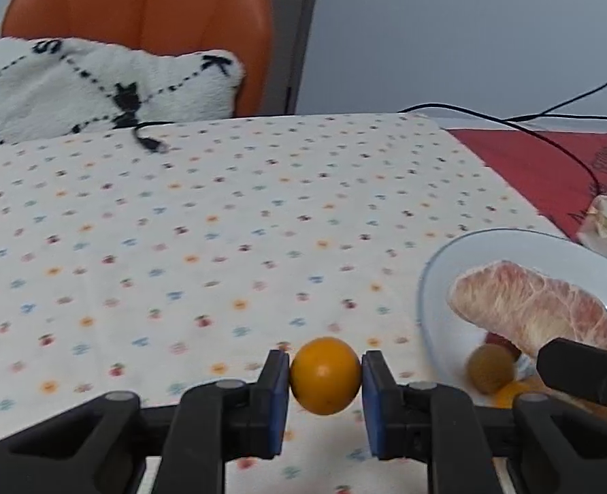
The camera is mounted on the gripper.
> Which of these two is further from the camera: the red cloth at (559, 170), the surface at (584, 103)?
The surface at (584, 103).
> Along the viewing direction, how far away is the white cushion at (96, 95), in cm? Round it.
Approx. 70 cm.
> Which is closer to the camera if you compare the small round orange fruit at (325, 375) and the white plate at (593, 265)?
The small round orange fruit.
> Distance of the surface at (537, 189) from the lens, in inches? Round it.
Approx. 19 in.
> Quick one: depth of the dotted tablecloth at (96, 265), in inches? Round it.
Approx. 12 in.
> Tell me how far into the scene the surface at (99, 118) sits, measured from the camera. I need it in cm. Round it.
Approx. 70 cm.
